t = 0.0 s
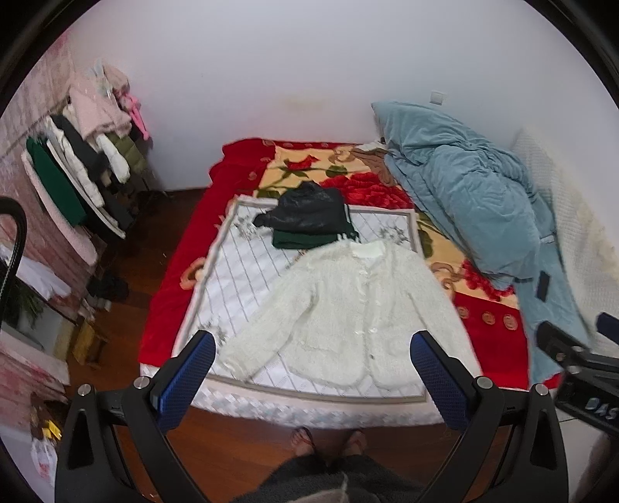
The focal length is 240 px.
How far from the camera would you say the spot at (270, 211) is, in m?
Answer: 1.10
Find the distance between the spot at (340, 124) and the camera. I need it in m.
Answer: 1.47
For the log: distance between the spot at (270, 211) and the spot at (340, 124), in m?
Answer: 0.92
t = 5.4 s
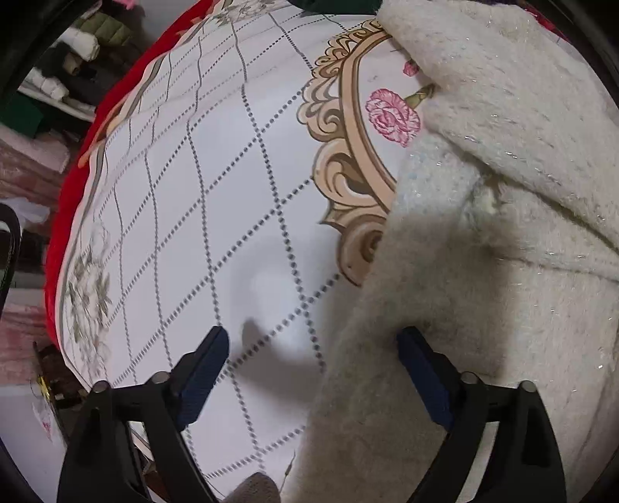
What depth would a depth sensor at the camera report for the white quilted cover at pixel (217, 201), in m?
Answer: 0.15
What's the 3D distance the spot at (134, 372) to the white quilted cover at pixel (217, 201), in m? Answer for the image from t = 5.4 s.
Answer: 0.18
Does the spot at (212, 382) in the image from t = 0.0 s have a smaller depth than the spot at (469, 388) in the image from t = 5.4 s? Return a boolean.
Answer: False
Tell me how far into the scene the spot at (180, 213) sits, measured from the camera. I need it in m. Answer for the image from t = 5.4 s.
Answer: 0.17
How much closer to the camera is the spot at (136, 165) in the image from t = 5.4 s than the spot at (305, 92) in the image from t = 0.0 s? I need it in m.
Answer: 1.07
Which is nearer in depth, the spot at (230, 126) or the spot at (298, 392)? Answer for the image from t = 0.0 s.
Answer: spot at (298, 392)
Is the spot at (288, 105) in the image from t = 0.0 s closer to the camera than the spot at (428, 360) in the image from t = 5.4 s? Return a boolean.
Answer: False
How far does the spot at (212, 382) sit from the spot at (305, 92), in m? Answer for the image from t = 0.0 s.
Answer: 1.68
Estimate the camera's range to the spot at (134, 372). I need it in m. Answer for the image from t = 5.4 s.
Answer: 0.16
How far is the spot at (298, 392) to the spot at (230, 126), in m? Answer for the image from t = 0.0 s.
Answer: 1.71
